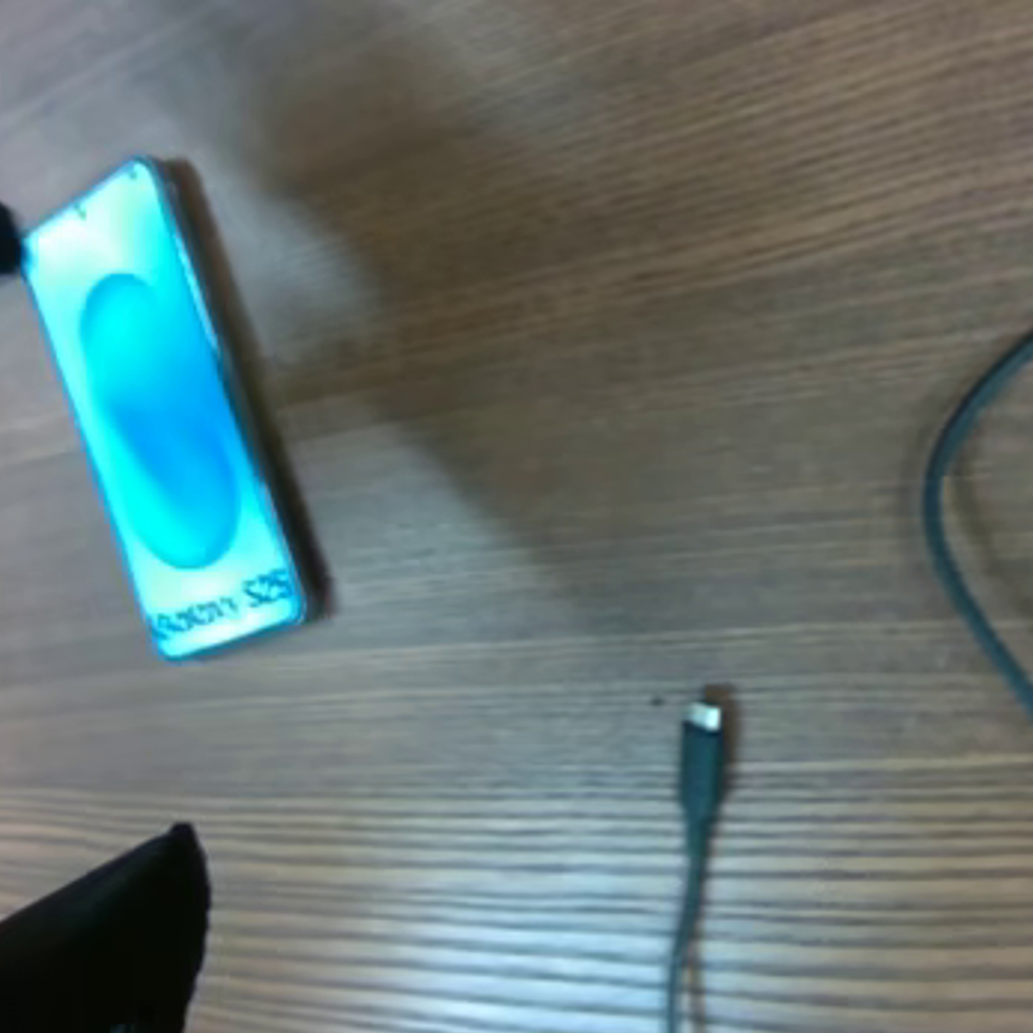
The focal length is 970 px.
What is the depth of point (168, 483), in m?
0.297
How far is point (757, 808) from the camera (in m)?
0.247
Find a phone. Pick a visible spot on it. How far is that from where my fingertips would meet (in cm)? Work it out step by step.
Where the fingertips would meet: pixel (646, 887), depth ≈ 9.5 cm
Phone: pixel (177, 462), depth ≈ 29.4 cm
Ahead = object depth - fingertip depth = 29.4 - 9.5 = 19.9 cm
Right of the fingertips ≈ -14.4 cm
Down from the fingertips ≈ -5.6 cm
Straight-line distance = √(ahead² + right² + down²) = √(19.9² + (-14.4)² + (-5.6)²) = 25.2 cm
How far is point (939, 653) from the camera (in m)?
0.223
